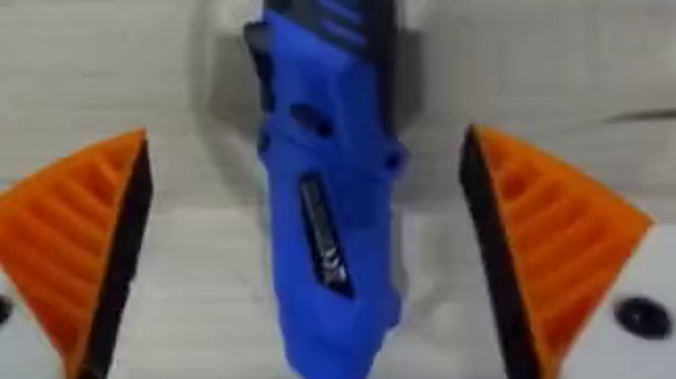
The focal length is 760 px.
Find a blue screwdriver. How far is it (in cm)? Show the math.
Pixel: (322, 154)
Edge pixels: (260, 133), (395, 126)
Size in pixels = √((395 − 260)² + (133 − 126)²) = 135 px
Actual size ≈ 5.0 cm
Distance = focal length × actual size ÷ size in pixels = 760 × 5.0 ÷ 135 = 28.1 cm
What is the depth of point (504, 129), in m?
0.304
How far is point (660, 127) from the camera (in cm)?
29.7
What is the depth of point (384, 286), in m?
0.288
